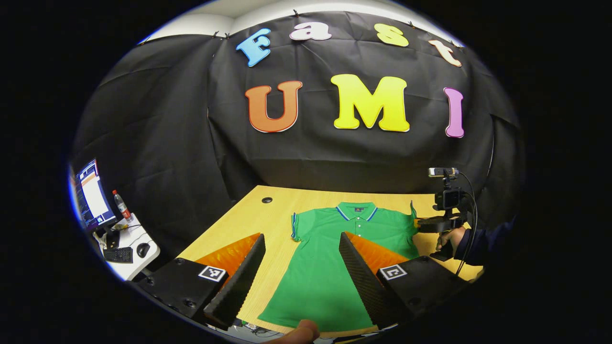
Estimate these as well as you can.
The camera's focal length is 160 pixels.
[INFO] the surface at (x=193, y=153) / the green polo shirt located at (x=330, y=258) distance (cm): 80.8
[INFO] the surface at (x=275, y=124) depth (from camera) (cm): 64.9
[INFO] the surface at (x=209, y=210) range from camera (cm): 77.2
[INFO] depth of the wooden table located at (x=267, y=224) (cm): 53.3
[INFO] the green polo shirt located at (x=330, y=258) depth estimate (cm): 36.4
